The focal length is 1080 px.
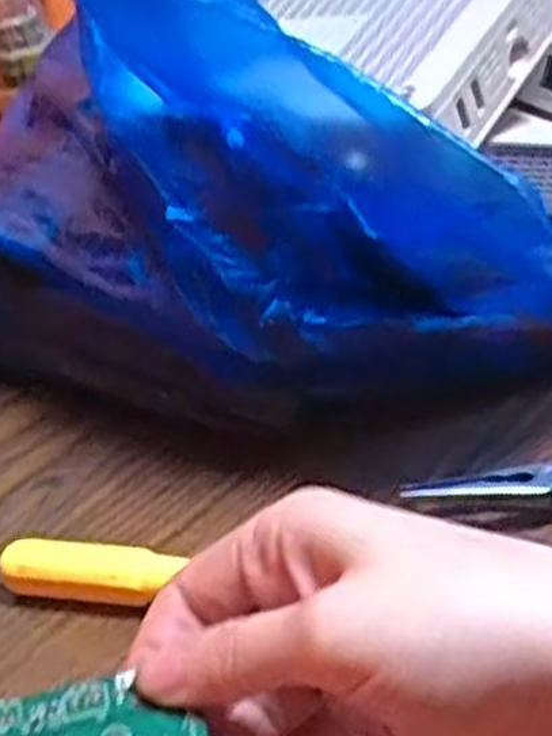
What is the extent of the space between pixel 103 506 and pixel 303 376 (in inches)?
3.83

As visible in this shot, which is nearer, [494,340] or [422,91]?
[494,340]

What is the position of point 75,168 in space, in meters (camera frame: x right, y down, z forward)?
(-0.090, -0.089, 0.524)

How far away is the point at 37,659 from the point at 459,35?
30.5 cm

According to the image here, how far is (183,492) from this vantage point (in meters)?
0.440

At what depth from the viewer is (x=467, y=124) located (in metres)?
0.410

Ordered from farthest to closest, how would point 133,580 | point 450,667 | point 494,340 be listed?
point 494,340
point 133,580
point 450,667

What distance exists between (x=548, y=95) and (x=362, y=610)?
1.041 ft

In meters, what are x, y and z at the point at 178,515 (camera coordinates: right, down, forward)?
(-0.038, 0.059, 0.430)

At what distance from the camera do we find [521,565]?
0.771 ft

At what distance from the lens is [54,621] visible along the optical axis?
1.304 feet

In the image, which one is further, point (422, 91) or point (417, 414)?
point (422, 91)

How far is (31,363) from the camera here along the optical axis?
0.514m

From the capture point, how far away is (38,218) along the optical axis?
19.39 inches

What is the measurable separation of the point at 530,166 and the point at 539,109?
0.173 ft

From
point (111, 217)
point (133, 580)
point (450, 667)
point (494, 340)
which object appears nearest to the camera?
point (450, 667)

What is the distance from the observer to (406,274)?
412 millimetres

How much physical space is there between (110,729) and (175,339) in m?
0.223

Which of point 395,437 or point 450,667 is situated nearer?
point 450,667

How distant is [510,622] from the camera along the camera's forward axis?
0.715 ft

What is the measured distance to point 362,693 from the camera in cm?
22.6

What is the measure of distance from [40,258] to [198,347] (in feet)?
0.267

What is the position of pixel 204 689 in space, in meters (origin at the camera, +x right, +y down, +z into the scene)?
(-0.017, 0.074, 0.245)
